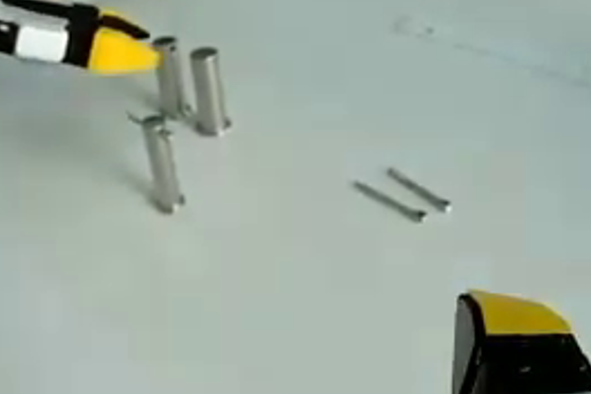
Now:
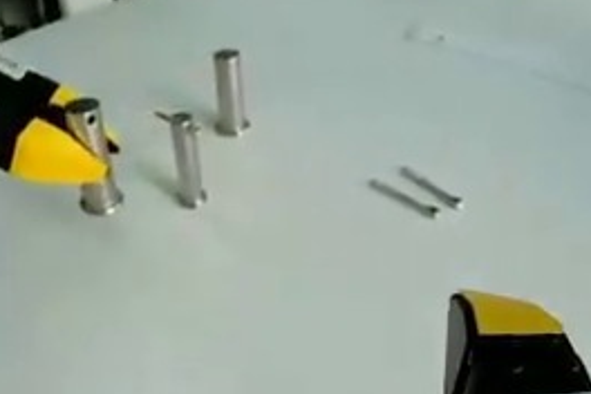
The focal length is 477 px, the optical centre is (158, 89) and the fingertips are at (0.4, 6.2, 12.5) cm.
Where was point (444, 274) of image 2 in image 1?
[431, 280]
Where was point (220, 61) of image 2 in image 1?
[197, 60]
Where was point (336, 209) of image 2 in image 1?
[320, 212]
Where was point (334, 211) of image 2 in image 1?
[317, 214]
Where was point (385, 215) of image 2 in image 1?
[370, 218]
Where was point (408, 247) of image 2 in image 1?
[395, 251]
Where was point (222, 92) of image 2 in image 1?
[201, 92]
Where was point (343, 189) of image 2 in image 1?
[327, 191]
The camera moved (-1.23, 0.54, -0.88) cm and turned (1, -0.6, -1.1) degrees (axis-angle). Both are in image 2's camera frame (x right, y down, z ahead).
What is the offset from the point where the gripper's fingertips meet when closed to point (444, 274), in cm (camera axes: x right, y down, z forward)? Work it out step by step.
In image 1: (431, 280)
Lens distortion: large, but it mostly cancels out here
Without the rotation = (431, 280) rotated by (-1, 0.6, 1.1) degrees = (436, 296)
Disparity in y = 296 - 274 = 22 px
Pixels from centre = 296 - 89 = 207 px
Depth = (focal length * move down - pixels from centre * move ahead) / disparity = (477 * 0.54 - 207 * (-0.88)) / 22 = (257.58 - (-182.16)) / 22 = 439.74 / 22 = 20.0 cm
Right of the camera ~ 14.7 cm
Down from the camera ~ 9.5 cm
From the fingertips = (right, down, depth) - fingertips = (14.7, 9.5, 20.0) - (0.4, 6.2, 12.5) = (14.3, 3.3, 7.5) cm
Would closing now pinch that exact spot? no
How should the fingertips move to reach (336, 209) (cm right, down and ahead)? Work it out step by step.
In image 1: (320, 212)
Lens distortion: too large to triangulate
Depth ~ 26.8 cm
Right of the camera ~ 10.8 cm
Down from the camera ~ 7.3 cm
From the fingertips = (right, down, depth) - fingertips = (10.8, 7.3, 26.8) - (0.4, 6.2, 12.5) = (10.4, 1.1, 14.3) cm
Would closing now pinch that exact spot? no
